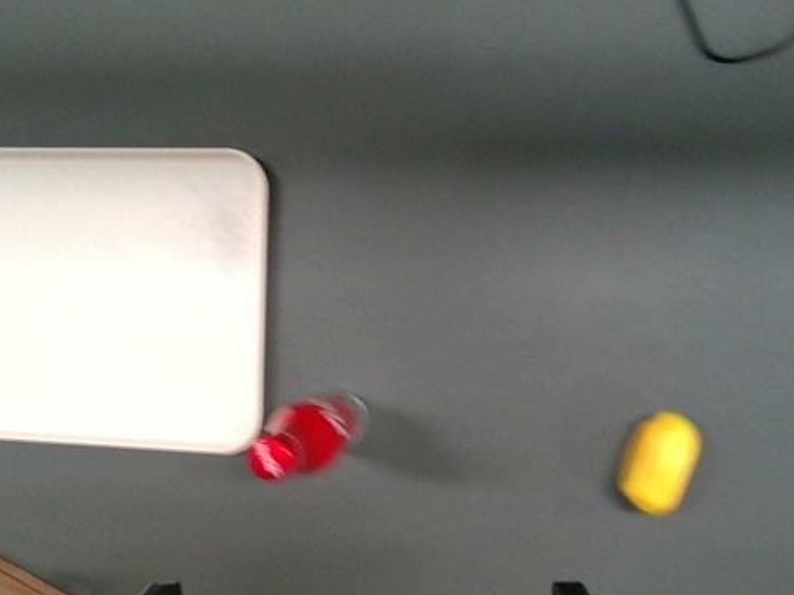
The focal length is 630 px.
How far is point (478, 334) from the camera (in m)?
0.532
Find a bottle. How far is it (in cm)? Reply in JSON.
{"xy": [297, 438], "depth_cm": 40.5}
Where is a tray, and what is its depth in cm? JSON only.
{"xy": [67, 295], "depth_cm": 56.3}
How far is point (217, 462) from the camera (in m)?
0.559
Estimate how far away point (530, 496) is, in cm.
53.5
